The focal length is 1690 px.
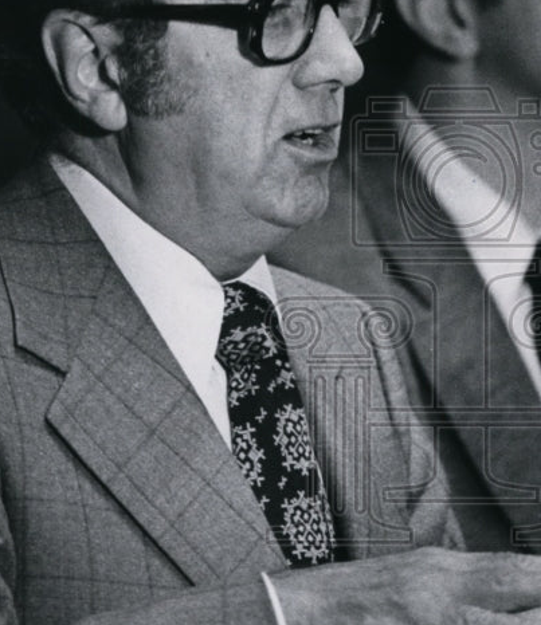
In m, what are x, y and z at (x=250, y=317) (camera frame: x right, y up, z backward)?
(-0.04, -0.01, -3.32)

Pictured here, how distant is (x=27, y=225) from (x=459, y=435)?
94cm

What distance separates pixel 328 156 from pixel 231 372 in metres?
0.47

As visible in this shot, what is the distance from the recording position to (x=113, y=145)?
3.28 meters

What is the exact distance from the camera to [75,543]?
3.18m

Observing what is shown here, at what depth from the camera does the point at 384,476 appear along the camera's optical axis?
332 centimetres

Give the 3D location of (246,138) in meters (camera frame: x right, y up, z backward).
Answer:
(-0.05, 0.34, -3.27)

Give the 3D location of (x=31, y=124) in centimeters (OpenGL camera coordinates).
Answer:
(-46, 37, -331)

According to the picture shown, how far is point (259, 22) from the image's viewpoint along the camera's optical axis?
128 inches

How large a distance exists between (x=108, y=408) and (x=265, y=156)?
57cm

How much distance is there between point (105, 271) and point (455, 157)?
73cm

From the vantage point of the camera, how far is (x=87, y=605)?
10.4ft

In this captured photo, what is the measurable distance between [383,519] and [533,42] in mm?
997

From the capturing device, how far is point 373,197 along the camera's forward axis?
3.34m

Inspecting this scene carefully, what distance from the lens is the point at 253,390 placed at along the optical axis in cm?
330

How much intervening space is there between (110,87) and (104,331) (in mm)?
470

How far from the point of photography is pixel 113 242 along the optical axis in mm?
3273

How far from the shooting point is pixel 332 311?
3.34m
